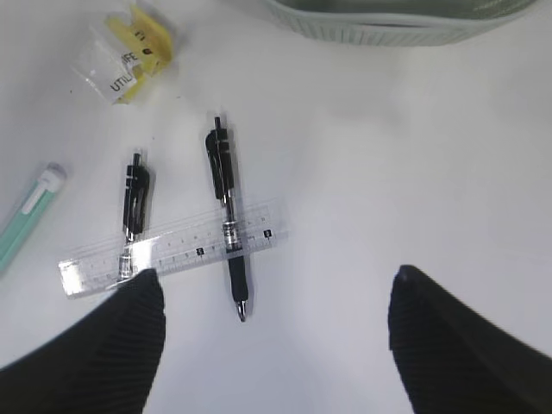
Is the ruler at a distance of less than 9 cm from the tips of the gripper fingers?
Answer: no
